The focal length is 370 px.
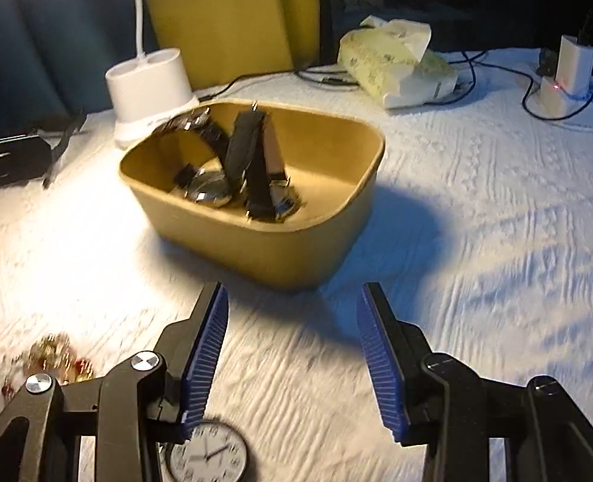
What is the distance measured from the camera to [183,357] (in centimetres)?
8.5

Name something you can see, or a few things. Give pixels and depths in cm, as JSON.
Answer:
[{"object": "white-faced pocket watch", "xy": [207, 459], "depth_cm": 14.0}, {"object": "lit white desk lamp", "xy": [152, 97], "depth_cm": 36.1}, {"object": "tan box", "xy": [295, 253], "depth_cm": 17.6}]

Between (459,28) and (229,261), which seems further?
(459,28)

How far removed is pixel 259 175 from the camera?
0.22 metres

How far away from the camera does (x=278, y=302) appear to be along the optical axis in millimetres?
201

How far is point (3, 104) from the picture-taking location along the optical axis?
38.6 cm

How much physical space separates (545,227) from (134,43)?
48.9 cm

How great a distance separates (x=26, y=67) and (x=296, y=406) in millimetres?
509

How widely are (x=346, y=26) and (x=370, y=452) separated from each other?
47.6 cm

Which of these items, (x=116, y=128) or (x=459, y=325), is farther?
(x=116, y=128)

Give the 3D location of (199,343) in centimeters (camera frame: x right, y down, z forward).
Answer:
(-2.5, 2.7, 9.2)

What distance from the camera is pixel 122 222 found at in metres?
0.26

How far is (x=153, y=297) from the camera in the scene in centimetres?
21.1

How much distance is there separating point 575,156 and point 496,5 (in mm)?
339

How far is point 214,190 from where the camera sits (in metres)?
0.26

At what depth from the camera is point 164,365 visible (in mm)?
79

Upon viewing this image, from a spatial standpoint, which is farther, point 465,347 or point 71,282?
point 71,282

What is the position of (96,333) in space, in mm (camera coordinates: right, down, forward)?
(-119, 58, 193)
